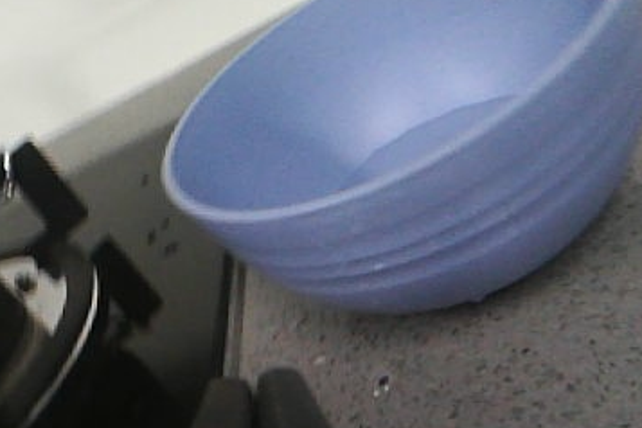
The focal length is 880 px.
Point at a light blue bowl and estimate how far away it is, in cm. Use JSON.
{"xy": [394, 146], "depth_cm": 33.3}
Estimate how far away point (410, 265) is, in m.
0.221
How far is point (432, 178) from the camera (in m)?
0.203
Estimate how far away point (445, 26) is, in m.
0.326
